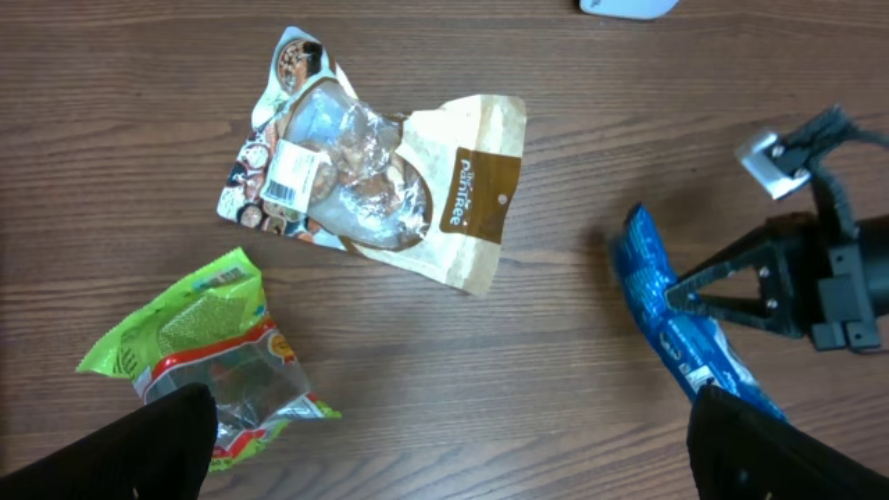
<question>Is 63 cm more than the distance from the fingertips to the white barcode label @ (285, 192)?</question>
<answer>Yes</answer>
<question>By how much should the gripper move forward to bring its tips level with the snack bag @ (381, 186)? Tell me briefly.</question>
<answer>27.0 cm forward.</answer>
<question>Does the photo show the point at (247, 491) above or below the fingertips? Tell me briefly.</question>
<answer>The point at (247, 491) appears below the fingertips in the photo.</answer>
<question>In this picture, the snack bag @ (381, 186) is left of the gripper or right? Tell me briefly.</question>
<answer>Pretty sure it's left.</answer>
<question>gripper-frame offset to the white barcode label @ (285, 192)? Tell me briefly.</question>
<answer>It's 12.3 cm left, 3.9 cm down and 25.7 cm forward.</answer>
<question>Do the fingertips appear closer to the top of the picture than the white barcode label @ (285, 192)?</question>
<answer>No.</answer>
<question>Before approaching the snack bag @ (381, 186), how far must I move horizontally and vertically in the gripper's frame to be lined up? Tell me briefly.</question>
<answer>Move the gripper 5.1 cm left and 3.9 cm down.</answer>
